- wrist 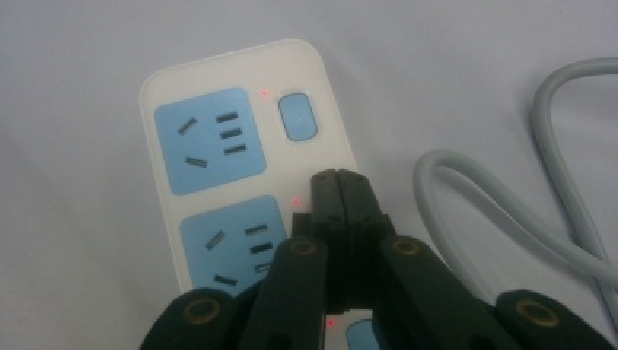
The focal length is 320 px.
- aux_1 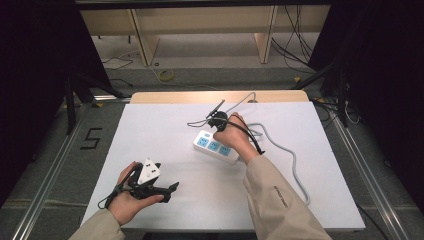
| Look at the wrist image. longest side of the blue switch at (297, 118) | 1.8 cm |
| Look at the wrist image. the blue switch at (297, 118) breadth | 1.1 cm |
